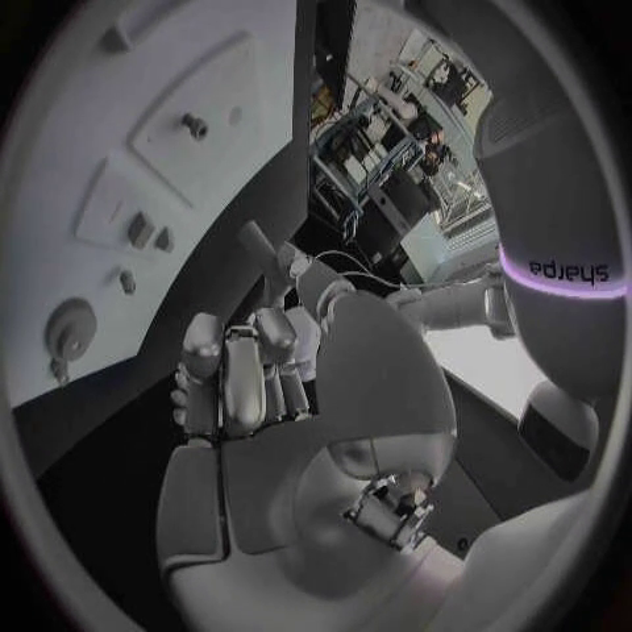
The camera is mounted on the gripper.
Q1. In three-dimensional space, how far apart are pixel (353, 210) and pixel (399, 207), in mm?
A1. approximately 327 millimetres

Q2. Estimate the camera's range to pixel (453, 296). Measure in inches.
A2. approximately 13.6 inches

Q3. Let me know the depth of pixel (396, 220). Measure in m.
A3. approximately 1.006 metres

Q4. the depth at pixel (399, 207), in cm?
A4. approximately 99.5 centimetres

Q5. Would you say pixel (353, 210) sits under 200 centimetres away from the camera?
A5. yes

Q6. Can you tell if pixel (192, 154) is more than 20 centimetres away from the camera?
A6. no

